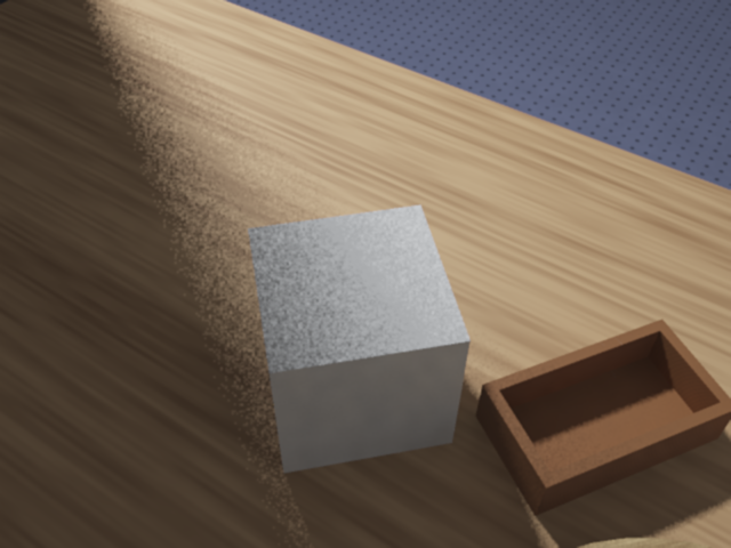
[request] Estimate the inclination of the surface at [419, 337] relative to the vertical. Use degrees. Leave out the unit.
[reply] 90
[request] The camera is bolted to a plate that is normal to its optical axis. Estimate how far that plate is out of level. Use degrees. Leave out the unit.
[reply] 42
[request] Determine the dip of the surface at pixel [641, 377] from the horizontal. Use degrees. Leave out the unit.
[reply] 0
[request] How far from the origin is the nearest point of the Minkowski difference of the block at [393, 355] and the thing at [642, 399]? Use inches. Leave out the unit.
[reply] 0.4
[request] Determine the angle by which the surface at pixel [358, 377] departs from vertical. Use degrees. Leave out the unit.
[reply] 0
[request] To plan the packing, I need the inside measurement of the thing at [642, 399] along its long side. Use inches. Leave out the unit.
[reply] 2.5
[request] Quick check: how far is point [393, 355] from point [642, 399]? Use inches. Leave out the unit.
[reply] 4.0
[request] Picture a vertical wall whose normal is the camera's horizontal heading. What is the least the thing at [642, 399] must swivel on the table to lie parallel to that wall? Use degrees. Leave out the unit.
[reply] 23
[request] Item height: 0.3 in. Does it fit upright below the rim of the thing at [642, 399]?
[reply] Yes.
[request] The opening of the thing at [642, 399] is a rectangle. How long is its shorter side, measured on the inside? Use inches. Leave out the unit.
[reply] 1.2
